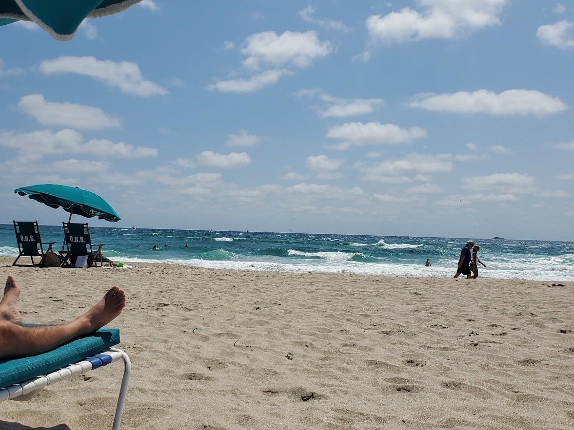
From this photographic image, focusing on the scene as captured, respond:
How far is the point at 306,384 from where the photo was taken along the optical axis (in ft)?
10.2

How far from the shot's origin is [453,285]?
987 centimetres

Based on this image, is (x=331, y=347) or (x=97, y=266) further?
(x=97, y=266)

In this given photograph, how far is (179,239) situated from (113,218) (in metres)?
28.5

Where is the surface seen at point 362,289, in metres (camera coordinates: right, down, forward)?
(1.38, 1.40, 8.29)

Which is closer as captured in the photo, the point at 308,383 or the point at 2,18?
the point at 2,18

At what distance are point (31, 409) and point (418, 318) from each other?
4.34 meters

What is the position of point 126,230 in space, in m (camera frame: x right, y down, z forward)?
(-22.27, 2.24, 61.51)

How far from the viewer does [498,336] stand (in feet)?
15.6

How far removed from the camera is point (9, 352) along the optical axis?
2.03 meters

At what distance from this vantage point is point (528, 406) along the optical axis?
285cm

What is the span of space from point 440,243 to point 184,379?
55.5 metres

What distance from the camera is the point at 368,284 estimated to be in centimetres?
961

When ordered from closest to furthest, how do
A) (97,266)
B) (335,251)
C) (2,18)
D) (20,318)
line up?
(2,18)
(20,318)
(97,266)
(335,251)

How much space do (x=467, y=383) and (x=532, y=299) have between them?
5.33m

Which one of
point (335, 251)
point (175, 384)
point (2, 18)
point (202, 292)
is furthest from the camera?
point (335, 251)

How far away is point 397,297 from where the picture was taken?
24.2 feet

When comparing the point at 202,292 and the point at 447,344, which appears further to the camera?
the point at 202,292

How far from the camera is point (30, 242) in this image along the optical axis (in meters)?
11.9

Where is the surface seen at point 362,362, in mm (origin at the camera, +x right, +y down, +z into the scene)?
(619, 1223, 3681)

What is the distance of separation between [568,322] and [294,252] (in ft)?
70.6

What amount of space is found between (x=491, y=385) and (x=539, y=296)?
5.84m

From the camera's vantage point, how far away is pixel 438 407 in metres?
2.77
